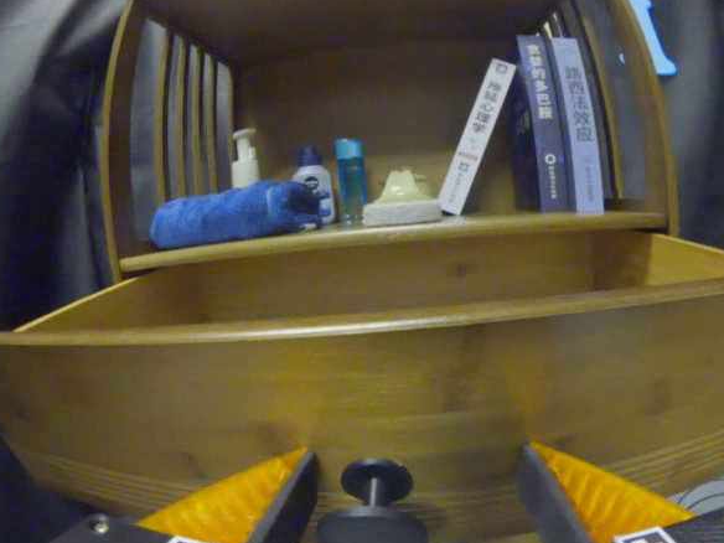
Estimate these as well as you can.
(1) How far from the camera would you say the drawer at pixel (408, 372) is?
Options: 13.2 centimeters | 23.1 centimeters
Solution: 13.2 centimeters
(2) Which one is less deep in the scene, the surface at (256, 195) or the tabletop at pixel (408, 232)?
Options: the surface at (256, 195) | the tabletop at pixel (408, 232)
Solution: the tabletop at pixel (408, 232)
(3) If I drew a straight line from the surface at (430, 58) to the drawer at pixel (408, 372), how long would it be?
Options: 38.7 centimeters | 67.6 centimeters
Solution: 67.6 centimeters
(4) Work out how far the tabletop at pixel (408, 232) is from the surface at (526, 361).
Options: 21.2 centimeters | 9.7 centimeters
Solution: 21.2 centimeters
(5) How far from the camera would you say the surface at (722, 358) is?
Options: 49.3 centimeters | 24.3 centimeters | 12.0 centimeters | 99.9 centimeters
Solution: 12.0 centimeters
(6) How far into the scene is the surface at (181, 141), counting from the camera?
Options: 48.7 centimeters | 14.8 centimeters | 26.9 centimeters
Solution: 48.7 centimeters
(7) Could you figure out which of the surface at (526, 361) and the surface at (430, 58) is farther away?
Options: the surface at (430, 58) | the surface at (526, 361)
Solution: the surface at (430, 58)
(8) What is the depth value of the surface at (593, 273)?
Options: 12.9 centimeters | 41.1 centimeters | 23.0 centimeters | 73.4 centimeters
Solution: 41.1 centimeters
